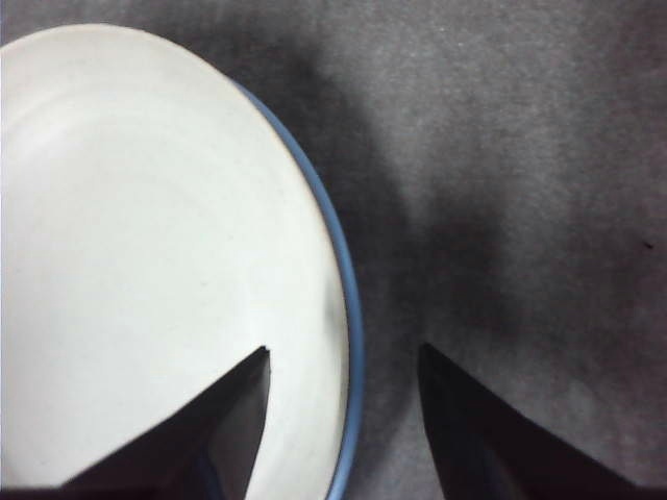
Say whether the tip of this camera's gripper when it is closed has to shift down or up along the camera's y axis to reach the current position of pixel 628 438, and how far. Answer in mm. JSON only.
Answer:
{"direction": "down", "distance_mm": 18}

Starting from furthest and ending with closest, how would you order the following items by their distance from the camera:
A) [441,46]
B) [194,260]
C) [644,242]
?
[194,260] > [441,46] > [644,242]

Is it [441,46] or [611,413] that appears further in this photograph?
[441,46]

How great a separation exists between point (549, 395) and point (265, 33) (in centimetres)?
14.9

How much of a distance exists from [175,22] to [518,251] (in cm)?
15.5

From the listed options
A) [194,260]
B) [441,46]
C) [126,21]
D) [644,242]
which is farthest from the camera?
[126,21]

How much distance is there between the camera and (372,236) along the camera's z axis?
14.9cm

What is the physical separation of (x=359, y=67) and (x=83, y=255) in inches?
5.02

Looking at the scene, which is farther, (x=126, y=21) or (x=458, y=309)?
(x=126, y=21)

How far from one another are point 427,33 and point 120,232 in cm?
13.0

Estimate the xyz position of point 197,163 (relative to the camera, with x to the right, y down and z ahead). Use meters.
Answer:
(-0.049, -0.029, 0.161)

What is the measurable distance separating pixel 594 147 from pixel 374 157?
6.2cm

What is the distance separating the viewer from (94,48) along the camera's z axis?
154 millimetres

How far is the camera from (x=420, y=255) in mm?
142

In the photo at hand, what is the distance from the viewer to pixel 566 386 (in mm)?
125

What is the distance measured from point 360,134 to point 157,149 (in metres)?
0.07

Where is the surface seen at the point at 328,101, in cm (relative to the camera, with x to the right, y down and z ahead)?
(-0.4, -4.9, 15.7)

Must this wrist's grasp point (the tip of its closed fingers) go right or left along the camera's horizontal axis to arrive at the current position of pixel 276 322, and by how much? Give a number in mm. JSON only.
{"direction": "left", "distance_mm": 22}

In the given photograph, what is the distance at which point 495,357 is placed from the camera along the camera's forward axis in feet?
0.43

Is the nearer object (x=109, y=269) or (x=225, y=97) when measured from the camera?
(x=225, y=97)

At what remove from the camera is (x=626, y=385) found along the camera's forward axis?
4.70 inches

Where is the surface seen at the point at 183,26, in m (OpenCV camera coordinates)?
(-0.061, -0.086, 0.183)

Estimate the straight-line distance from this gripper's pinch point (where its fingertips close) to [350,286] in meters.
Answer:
0.02

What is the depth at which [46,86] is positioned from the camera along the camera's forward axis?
0.17 metres

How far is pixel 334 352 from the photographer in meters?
0.13

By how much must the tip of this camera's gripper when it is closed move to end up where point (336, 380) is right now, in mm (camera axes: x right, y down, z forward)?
(-3, 7, 8)

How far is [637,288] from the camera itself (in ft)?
0.39
